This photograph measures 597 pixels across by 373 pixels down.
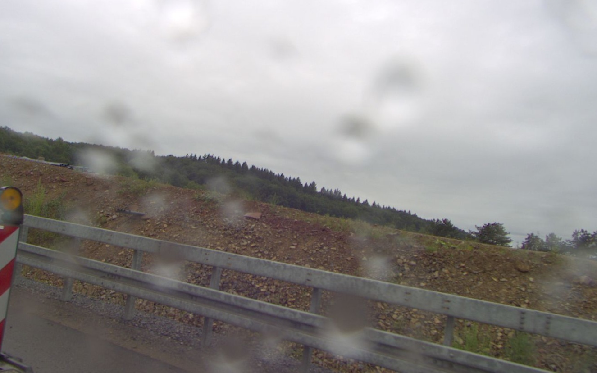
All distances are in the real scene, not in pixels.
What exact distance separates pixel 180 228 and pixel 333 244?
490cm

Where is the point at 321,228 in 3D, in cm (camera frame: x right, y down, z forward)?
(66, 119, 1317)

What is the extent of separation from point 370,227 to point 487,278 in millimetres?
3969

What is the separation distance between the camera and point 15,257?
3.55m

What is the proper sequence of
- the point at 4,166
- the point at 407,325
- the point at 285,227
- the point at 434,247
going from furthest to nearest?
the point at 4,166, the point at 285,227, the point at 434,247, the point at 407,325

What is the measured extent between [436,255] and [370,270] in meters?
1.71

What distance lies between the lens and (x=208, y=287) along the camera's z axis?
11.0 meters

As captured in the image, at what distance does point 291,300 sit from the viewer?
10.4 meters

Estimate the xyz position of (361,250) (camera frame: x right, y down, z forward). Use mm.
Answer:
(1662, 1653, 12020)

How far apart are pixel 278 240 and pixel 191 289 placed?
9.57 ft

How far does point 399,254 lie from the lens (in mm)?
11631

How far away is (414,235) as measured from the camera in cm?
1252

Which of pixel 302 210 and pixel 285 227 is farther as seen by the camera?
pixel 302 210

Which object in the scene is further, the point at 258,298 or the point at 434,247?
the point at 434,247

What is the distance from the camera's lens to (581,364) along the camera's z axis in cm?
765

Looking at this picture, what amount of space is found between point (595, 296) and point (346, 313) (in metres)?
4.95

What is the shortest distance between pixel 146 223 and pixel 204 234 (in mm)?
2485

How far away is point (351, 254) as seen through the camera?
11836 mm

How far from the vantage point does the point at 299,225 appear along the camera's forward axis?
13.5 m

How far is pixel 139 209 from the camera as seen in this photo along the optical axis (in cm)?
1535

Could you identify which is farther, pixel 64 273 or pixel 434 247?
pixel 434 247

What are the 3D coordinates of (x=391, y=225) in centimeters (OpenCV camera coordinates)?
(267, 111, 1316)

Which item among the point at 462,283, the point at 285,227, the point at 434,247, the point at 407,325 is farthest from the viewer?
the point at 285,227
